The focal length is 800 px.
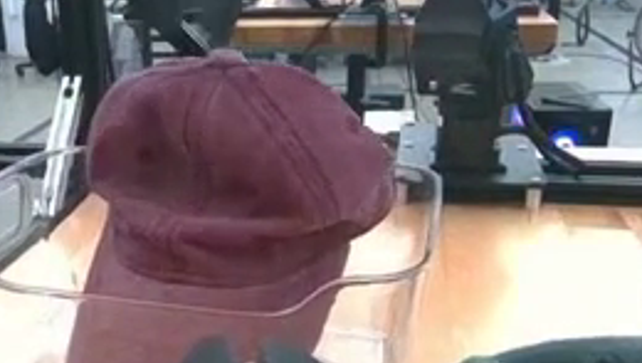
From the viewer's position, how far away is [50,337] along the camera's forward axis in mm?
401

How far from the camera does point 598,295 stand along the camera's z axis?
0.591 m

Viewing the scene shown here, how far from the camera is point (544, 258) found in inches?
25.65

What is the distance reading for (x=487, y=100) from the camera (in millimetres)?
756

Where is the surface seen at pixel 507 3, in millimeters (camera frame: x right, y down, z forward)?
(151, -148, 738)

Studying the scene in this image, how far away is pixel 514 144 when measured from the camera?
847 millimetres

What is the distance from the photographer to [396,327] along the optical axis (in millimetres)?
417

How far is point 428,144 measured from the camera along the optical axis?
816mm

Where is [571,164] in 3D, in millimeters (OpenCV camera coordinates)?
(222, -13, 794)

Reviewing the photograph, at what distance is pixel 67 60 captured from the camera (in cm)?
77.5

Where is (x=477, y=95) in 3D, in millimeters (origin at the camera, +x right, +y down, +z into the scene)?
(132, -74, 756)

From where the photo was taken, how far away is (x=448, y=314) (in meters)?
0.554
